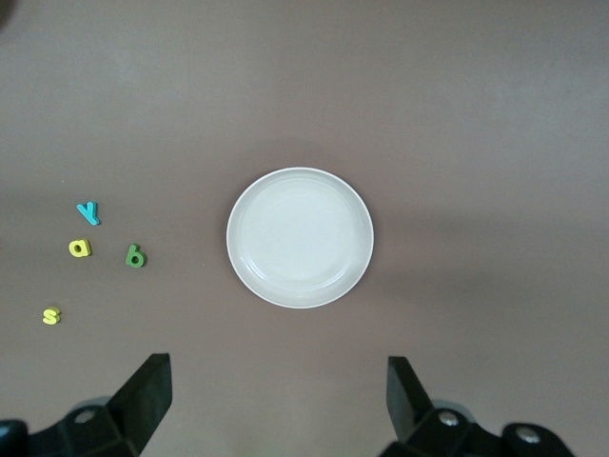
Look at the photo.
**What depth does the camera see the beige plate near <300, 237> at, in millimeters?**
It's roughly 518 mm from the lens.

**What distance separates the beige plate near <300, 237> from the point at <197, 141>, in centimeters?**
I get 19.0 cm.

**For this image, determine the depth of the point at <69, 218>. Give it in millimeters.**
Estimated at 520 mm.

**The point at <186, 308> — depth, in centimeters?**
Estimated at 55.3 cm.

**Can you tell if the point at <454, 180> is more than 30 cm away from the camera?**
Yes.

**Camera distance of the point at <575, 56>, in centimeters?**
46.2 cm from the camera.

